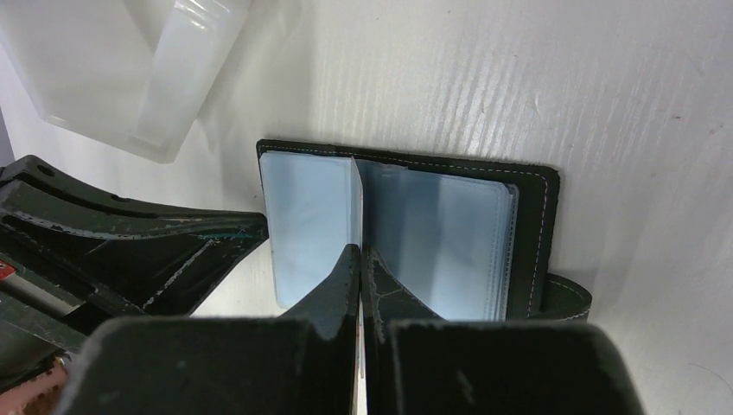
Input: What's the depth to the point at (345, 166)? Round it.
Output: 18 centimetres
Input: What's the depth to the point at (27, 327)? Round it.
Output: 15 centimetres
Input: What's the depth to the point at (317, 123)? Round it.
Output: 19 centimetres
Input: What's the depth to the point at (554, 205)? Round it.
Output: 13 centimetres
